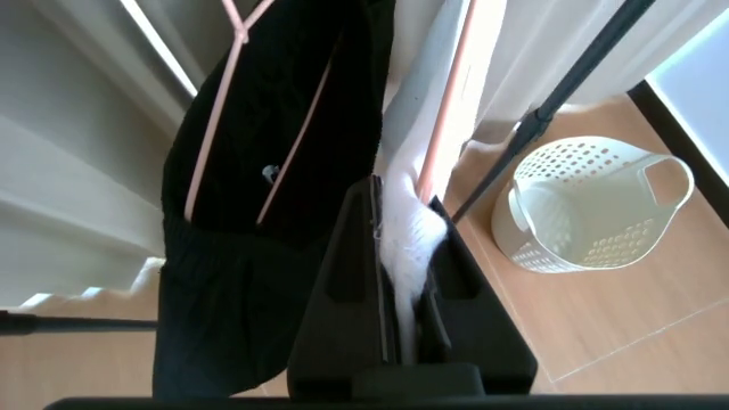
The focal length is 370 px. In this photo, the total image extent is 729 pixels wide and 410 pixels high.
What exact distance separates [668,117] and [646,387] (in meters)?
0.91

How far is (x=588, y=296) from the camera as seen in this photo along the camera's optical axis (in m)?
1.19

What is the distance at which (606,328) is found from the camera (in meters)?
1.15

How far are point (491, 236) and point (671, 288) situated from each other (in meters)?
0.58

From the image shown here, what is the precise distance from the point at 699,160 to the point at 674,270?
0.40m

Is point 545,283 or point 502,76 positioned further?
point 545,283

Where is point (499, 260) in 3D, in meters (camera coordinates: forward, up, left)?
(1.254, -0.187, -0.471)

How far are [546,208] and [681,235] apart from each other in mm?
472

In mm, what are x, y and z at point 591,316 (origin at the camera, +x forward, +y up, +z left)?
(1169, -355, -737)

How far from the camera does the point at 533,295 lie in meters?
1.20

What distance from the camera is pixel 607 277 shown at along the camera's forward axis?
1.21 metres

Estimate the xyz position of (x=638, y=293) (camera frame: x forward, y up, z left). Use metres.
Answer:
(1.187, -0.287, -0.901)

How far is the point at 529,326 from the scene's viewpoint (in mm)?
1169

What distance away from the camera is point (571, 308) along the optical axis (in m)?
1.18

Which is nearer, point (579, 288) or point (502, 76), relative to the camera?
point (502, 76)

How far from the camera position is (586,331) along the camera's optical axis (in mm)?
1154

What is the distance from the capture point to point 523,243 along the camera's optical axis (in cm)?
103.2

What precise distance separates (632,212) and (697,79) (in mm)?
527

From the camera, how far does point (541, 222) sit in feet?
4.10

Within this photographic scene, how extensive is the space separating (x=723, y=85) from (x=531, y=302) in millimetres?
889
